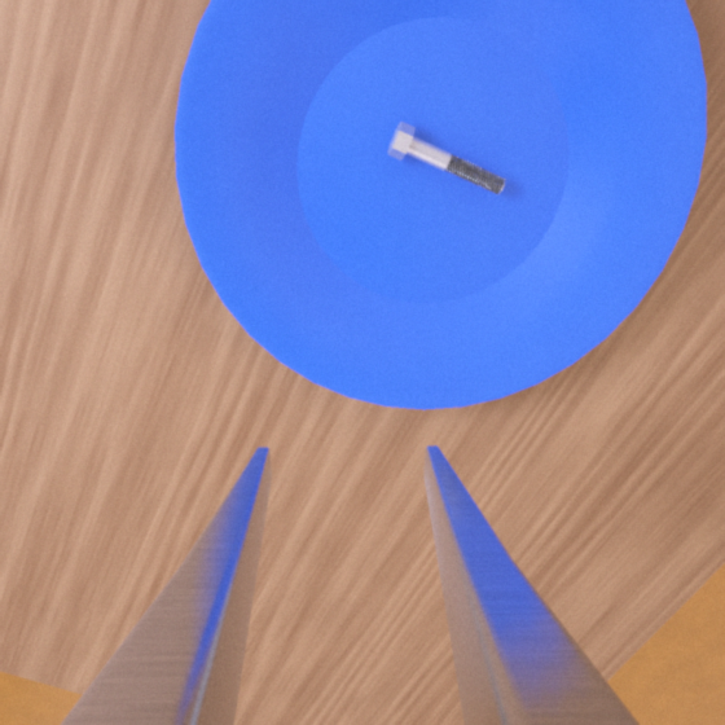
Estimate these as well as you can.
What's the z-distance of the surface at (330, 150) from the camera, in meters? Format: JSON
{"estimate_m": 0.190}
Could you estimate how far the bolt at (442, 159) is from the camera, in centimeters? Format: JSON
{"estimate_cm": 18.4}
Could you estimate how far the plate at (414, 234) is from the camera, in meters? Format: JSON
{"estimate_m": 0.202}
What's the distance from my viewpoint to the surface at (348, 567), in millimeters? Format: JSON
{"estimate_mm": 272}
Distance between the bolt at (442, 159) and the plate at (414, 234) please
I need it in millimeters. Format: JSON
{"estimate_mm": 28}
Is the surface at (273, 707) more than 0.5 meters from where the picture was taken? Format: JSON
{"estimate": false}
